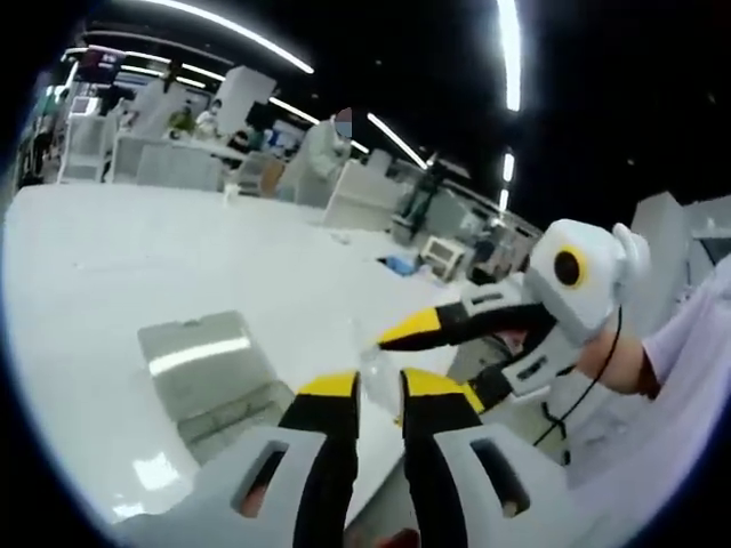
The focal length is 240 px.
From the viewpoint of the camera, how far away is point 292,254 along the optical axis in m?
0.770

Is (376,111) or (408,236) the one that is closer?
(408,236)

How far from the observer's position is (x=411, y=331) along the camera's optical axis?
0.163 meters

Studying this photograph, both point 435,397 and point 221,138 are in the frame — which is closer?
point 435,397

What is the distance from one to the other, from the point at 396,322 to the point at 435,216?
4.864 metres

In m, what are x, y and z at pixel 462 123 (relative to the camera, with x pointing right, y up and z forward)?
(1.488, 2.422, 3.468)

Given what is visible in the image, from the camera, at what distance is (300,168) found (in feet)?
4.750

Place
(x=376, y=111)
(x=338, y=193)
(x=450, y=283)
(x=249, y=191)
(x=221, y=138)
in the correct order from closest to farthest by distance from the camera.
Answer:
(x=338, y=193)
(x=450, y=283)
(x=249, y=191)
(x=221, y=138)
(x=376, y=111)

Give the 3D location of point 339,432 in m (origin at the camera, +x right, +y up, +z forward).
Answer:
(-0.012, -0.056, 0.067)

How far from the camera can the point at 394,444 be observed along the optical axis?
0.299 meters

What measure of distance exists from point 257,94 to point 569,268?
19.253ft

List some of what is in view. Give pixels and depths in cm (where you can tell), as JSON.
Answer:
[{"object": "white counter", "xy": [114, 263]}, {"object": "fixture", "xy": [211, 371], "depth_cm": 23.0}, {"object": "divider", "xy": [377, 368]}]

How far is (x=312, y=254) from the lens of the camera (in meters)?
0.849

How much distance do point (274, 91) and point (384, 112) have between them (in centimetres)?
257.6

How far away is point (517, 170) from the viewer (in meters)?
3.920

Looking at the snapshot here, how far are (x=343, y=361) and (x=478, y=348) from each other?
2513 mm

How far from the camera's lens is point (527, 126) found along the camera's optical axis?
2465 millimetres

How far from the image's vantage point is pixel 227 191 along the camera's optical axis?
86.4 centimetres
